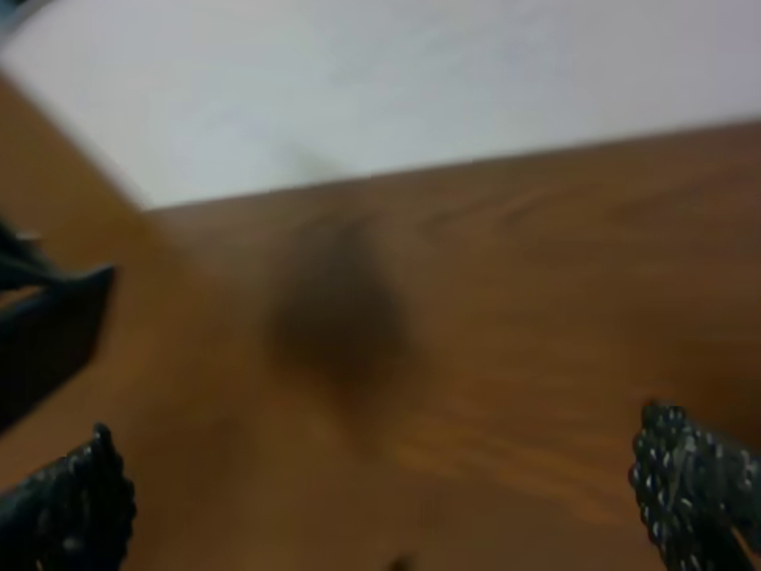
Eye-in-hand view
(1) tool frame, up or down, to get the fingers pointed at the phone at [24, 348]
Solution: down
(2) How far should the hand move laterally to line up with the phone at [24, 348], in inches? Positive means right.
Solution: -6.8
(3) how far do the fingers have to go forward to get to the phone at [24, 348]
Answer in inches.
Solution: 5.8
